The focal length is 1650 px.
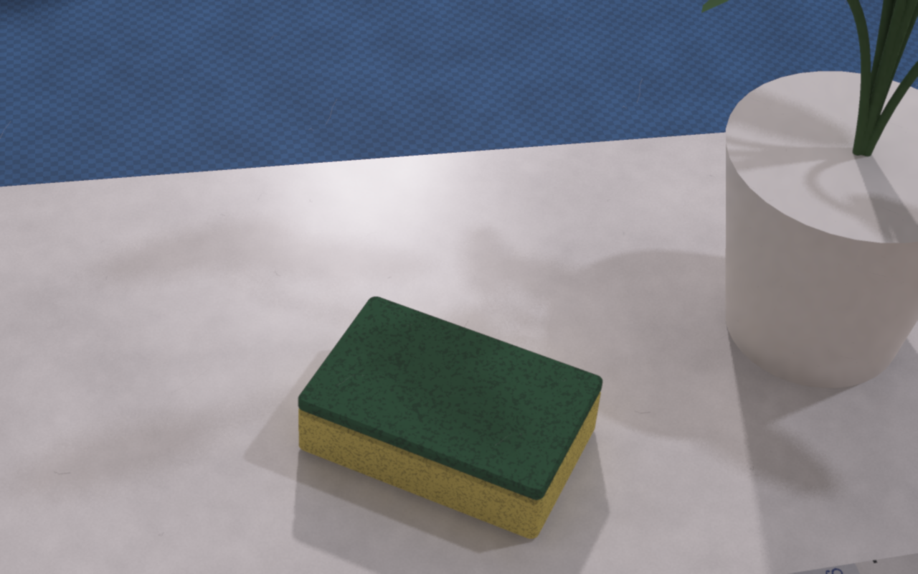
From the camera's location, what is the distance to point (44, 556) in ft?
2.067

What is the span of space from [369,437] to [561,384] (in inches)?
3.19

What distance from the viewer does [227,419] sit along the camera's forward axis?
0.685 metres

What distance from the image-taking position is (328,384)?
66.0 centimetres

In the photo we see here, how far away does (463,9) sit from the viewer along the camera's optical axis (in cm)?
205.6

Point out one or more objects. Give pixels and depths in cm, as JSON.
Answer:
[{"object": "sponge", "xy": [450, 415], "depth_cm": 65.2}]

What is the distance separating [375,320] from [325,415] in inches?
2.16

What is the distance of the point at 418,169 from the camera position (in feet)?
2.656

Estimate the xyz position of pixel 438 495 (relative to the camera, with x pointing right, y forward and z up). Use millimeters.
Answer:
(-8, 653, -82)

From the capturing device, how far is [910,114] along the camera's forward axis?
2.288 ft

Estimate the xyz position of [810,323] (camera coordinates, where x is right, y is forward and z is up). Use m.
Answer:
(0.146, 0.684, -0.015)

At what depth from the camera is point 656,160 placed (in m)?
0.825

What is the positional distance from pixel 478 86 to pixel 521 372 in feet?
4.265

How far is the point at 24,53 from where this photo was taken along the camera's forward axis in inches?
76.38

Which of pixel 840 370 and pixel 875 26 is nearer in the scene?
pixel 840 370

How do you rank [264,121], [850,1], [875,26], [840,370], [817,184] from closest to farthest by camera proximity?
[850,1]
[817,184]
[840,370]
[264,121]
[875,26]

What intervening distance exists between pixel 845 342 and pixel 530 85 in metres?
1.289
